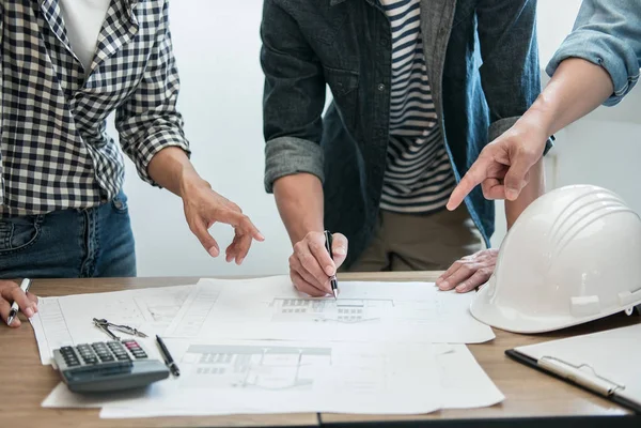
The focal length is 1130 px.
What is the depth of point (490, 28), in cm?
185.2
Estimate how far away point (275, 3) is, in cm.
190.2
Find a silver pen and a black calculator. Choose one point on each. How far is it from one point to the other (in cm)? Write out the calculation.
Silver pen: at (331, 256), depth: about 170.7 cm
Black calculator: at (107, 366), depth: about 137.4 cm
Gap in the image plane: about 30.2 cm
Depth gap = 170.7 - 137.4 = 33.3 cm
Straight-line distance = sqrt(gap in the image plane^2 + depth gap^2) = sqrt(30.2^2 + 33.3^2) = 45.0 cm
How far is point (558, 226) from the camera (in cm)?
152.6
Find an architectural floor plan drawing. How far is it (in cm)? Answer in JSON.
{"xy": [327, 315], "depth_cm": 161.3}
